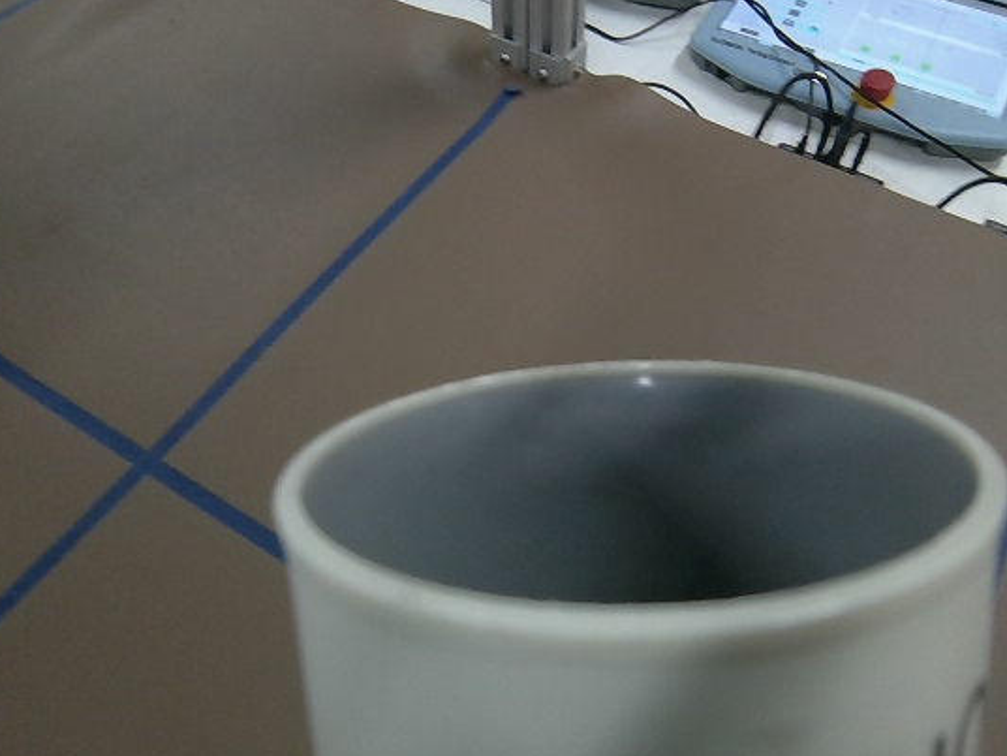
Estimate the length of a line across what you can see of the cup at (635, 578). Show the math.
Actual size ≈ 7.6 cm
Opposite edges: (290, 578), (992, 578)
Size in the image = 992 - 290 = 702 px
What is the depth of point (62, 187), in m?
0.573
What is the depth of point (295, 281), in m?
0.526
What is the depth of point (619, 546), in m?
0.146
